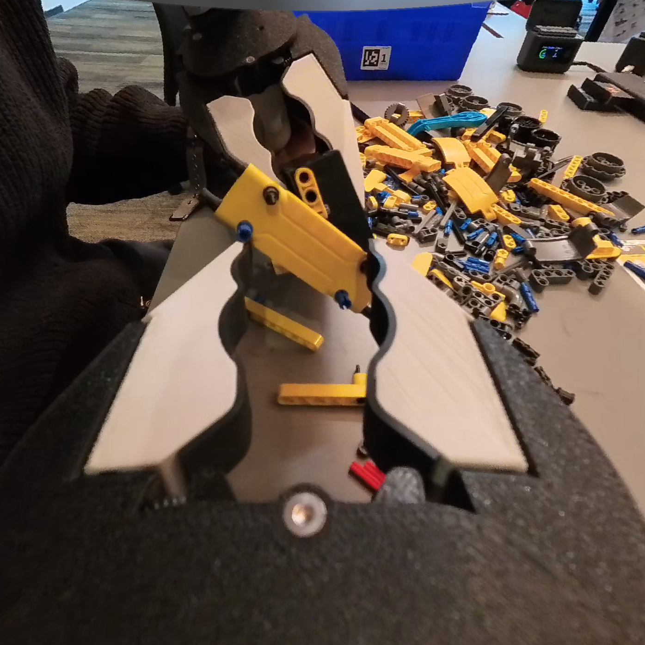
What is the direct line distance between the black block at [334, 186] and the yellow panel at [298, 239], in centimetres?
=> approx 3.6 cm
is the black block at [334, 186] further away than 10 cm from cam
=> Yes.
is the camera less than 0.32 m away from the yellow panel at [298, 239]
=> Yes.
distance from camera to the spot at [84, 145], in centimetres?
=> The camera is 30.4 cm from the spot at [84, 145].
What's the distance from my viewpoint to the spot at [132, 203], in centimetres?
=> Its depth is about 152.2 cm.
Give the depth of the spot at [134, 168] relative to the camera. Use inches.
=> About 12.7 in from the camera.
